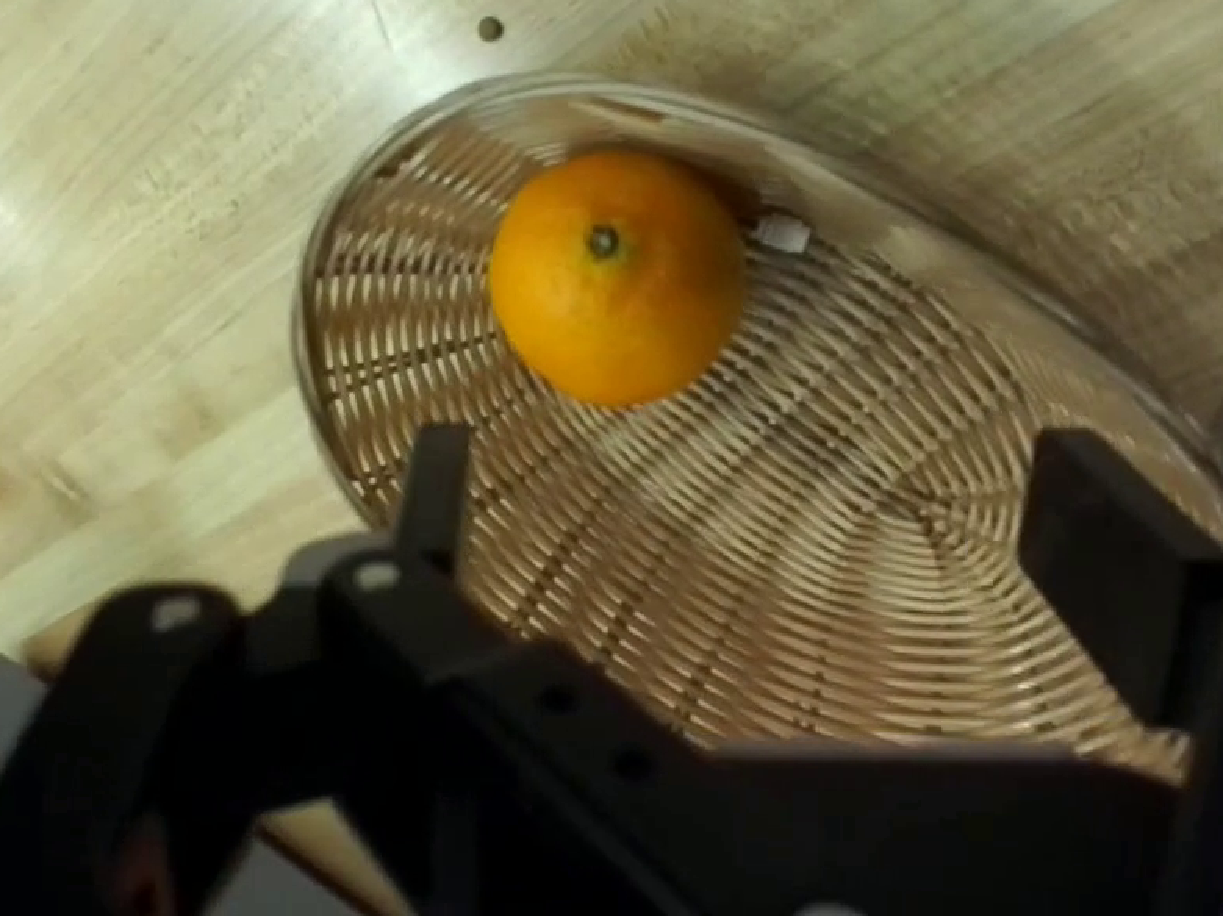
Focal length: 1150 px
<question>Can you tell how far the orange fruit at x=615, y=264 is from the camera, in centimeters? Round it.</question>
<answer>About 24 centimeters.</answer>
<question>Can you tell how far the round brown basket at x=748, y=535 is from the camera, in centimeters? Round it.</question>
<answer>About 30 centimeters.</answer>
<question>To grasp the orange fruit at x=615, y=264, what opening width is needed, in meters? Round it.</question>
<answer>I'd put it at 0.06 meters.</answer>
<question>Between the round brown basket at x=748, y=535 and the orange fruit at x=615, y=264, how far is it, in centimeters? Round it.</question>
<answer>Around 10 centimeters, point to point.</answer>
